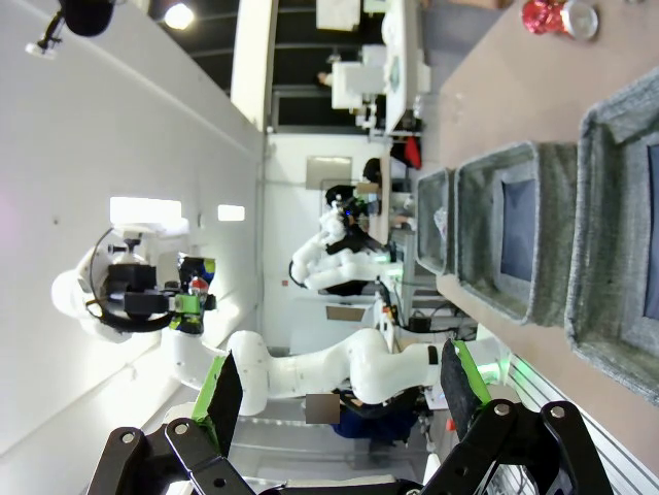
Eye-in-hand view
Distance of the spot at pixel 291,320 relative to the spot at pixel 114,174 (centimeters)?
379.5 cm

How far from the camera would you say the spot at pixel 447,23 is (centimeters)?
319.2 cm

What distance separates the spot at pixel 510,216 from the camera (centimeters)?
58.2 cm

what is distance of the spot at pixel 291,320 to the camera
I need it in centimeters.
557.5 cm

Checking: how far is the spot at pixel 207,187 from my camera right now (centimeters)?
367.5 cm

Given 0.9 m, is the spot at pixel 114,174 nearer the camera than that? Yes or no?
no

